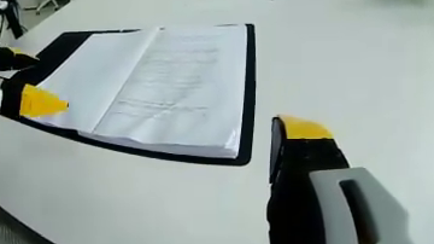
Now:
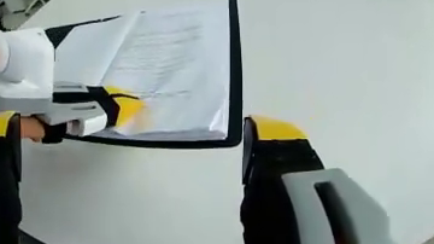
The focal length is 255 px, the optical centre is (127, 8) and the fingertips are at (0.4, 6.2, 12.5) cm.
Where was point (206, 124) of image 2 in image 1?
[221, 142]
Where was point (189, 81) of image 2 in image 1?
[206, 100]
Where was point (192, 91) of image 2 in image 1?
[209, 109]
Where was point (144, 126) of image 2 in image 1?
[161, 137]
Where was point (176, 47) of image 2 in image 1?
[194, 66]
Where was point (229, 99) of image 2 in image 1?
[242, 122]
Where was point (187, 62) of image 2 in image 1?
[204, 82]
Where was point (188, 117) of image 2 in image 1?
[204, 134]
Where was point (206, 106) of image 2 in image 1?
[221, 126]
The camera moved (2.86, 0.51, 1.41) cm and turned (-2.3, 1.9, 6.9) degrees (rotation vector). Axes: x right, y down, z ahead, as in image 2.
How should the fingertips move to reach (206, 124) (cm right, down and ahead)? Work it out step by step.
Same point in image 1: (221, 142)
Lens distortion: too large to triangulate
Estimated depth: about 23.0 cm
Right of the camera: about 8.0 cm
Down from the camera: about 11.7 cm
From the fingertips = (right, down, depth) - fingertips = (8.0, 11.7, 23.0) - (0.4, 6.2, 12.5) = (7.6, 5.5, 10.5) cm
If I closed now, would that point be between the fingertips? no
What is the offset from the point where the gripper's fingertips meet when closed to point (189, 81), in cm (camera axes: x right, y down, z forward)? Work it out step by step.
Same point in image 1: (206, 100)
Lens distortion: too large to triangulate
Estimated depth: about 30.1 cm
Right of the camera: about 7.8 cm
Down from the camera: about 9.0 cm
From the fingertips = (right, down, depth) - fingertips = (7.8, 9.0, 30.1) - (0.4, 6.2, 12.5) = (7.4, 2.8, 17.6) cm
If I closed now, would that point be between the fingertips? no
